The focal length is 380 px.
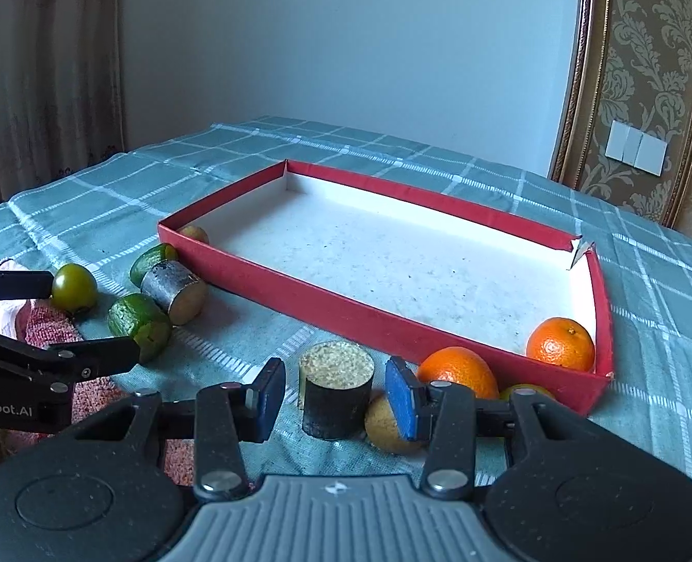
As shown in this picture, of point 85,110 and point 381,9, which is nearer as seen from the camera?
point 381,9

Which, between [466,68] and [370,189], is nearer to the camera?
[370,189]

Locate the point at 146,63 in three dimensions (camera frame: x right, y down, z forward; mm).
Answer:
(-584, -642, 893)

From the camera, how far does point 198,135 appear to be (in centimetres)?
61.4

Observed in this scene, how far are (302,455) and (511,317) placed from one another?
17.9 centimetres

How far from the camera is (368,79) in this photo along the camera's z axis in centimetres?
82.9

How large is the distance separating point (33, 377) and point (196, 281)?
122 mm

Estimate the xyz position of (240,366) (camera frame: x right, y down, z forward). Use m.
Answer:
(-0.057, 0.047, 0.202)

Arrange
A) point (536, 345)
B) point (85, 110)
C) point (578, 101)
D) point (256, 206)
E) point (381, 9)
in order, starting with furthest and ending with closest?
1. point (85, 110)
2. point (381, 9)
3. point (578, 101)
4. point (256, 206)
5. point (536, 345)

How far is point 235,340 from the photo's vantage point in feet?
0.72

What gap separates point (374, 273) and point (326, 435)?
5.79 inches

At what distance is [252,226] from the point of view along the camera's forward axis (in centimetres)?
33.4

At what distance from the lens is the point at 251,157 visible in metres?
0.51

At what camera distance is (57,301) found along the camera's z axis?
20.4 centimetres

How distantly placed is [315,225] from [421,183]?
0.21 m

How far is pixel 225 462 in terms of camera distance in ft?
0.20

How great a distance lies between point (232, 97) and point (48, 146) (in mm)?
556

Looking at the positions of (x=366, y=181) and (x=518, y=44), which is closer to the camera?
(x=366, y=181)

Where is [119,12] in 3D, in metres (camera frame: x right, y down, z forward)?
(-0.675, -0.811, 0.799)

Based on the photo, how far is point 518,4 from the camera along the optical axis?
0.64 m

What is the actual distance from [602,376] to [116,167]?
0.59m

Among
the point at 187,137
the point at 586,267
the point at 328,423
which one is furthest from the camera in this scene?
the point at 187,137

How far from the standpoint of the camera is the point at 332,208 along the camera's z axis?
1.232 feet
